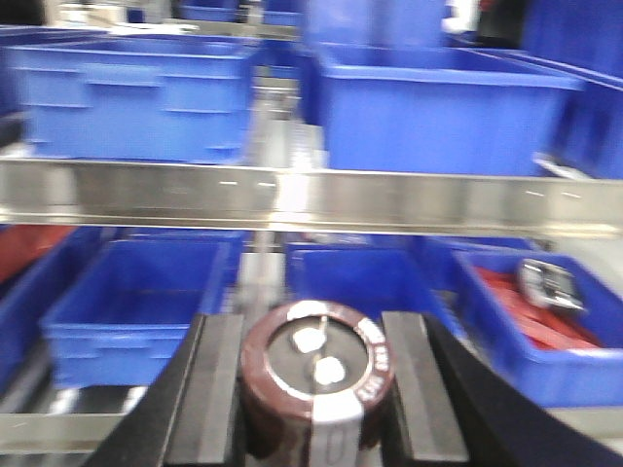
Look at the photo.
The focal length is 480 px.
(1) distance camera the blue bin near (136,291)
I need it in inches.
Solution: The blue bin near (136,291) sits about 39.6 in away.
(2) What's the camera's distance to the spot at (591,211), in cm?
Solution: 74.7 cm from the camera.
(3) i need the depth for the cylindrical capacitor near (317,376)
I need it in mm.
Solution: Estimated at 79 mm.
